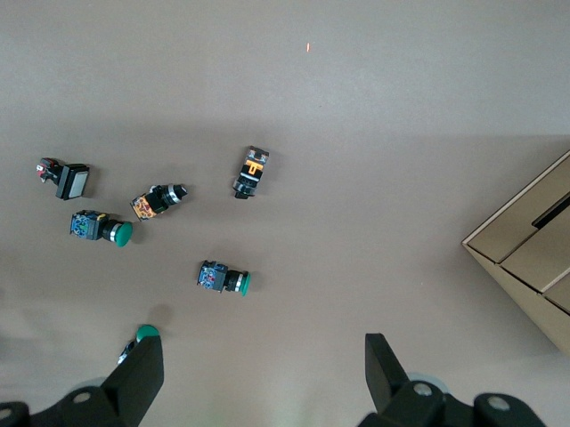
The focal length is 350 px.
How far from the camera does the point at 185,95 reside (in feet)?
1.578

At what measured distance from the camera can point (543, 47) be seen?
47.8cm

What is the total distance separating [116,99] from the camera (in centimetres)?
47.9

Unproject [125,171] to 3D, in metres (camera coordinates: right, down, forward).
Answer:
(-0.240, -0.065, 0.508)

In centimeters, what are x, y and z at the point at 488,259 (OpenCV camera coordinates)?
(28.9, 6.4, 49.1)

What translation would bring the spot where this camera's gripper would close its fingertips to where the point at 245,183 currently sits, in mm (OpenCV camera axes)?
(-48, -104, 326)

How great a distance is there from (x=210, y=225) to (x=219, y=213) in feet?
0.078

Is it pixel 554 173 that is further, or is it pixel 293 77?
pixel 554 173

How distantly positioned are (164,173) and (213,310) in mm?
239

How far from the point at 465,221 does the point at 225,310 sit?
419 millimetres

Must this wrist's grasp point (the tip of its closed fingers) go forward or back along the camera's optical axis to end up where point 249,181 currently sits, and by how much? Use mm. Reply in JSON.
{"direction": "forward", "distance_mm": 325}

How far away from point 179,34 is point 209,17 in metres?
0.046

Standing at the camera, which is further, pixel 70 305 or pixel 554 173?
pixel 70 305

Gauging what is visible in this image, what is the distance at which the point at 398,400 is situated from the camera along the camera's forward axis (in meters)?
0.100

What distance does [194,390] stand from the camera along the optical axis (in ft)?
2.060

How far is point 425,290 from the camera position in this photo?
58.4 centimetres

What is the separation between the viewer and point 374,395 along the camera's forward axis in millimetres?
130

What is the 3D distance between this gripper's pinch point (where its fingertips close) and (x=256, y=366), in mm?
502

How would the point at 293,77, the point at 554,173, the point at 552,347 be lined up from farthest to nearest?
1. the point at 552,347
2. the point at 554,173
3. the point at 293,77

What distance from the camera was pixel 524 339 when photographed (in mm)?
620

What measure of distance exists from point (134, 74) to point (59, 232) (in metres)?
0.272

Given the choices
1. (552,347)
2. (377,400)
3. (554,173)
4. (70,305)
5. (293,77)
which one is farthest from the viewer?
(552,347)

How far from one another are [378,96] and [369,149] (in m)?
0.075

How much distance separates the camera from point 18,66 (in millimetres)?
463

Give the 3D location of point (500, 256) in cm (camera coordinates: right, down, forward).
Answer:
(29.8, 5.9, 47.9)

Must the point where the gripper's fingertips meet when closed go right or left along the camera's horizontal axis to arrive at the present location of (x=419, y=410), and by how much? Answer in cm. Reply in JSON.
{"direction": "right", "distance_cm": 4.7}

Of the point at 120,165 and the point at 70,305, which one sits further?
the point at 70,305
